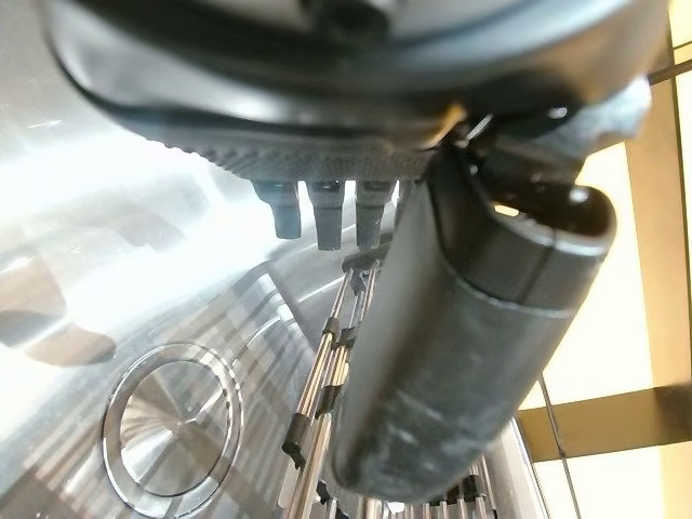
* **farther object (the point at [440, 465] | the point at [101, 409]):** The point at [101, 409]
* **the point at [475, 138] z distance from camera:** 5.4 centimetres
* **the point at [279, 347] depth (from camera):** 44.7 centimetres
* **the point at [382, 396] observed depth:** 6.2 centimetres
